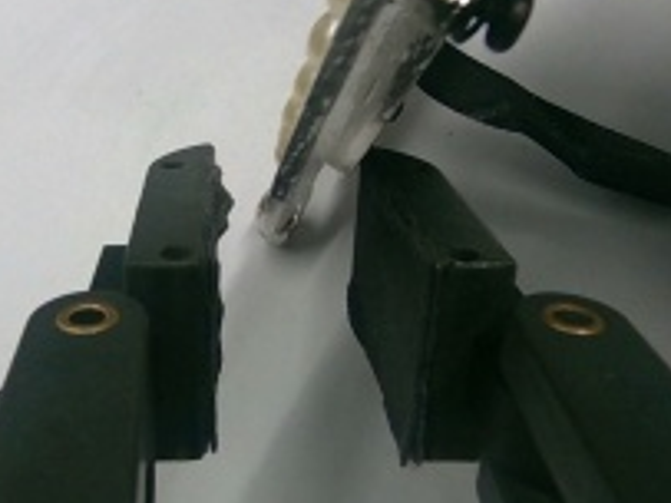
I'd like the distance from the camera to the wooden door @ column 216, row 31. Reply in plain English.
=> I can't answer that: there isn't a wooden door in the photo.
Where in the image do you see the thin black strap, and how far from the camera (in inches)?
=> column 662, row 170, 5.9 inches
